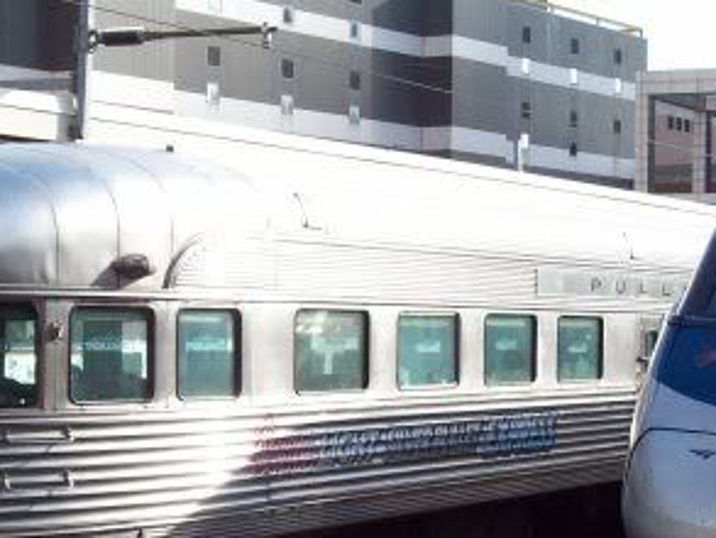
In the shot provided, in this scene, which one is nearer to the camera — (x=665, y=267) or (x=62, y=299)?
(x=62, y=299)

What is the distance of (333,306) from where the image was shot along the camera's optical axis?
40.7ft

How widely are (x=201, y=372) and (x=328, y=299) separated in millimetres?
1350

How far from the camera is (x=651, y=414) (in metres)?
11.0

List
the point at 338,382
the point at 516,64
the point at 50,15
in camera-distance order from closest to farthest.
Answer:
1. the point at 338,382
2. the point at 50,15
3. the point at 516,64

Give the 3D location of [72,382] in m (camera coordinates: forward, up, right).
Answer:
(10.51, -0.62, -1.56)

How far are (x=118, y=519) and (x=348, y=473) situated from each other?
89.4 inches

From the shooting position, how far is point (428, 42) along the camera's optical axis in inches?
2849

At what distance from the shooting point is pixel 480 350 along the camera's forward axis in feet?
46.4

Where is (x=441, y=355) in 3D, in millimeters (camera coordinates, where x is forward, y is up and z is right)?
(13679, -615, 588)

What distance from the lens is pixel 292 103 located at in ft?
219

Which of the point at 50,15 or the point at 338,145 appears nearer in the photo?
the point at 338,145

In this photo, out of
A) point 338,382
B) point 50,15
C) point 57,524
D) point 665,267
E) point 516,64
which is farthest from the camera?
point 516,64

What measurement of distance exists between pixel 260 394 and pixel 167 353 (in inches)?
36.4

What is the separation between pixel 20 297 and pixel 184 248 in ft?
3.74

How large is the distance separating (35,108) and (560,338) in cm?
456

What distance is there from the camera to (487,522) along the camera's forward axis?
50.0 ft

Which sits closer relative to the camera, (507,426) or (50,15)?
(507,426)

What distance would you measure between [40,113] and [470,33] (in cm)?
5800

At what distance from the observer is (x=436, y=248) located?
535 inches

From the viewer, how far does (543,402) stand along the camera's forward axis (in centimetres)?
1512

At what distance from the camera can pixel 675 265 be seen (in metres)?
17.6

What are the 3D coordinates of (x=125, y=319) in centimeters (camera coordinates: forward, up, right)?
(1082, -28, -130)
